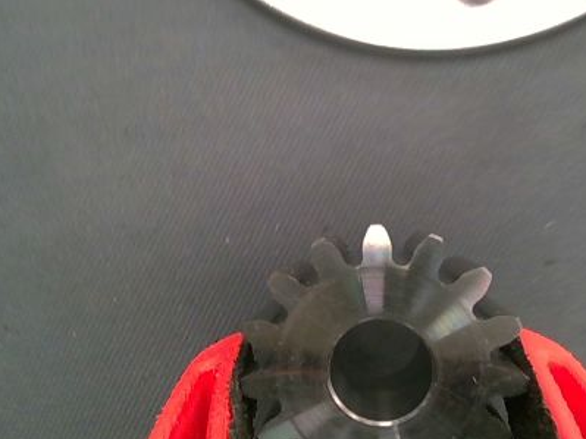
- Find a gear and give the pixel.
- <433, 325>
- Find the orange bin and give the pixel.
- This image doesn't seem to have an orange bin in it.
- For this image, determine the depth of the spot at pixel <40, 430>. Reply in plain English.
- It's 5.3 inches away.
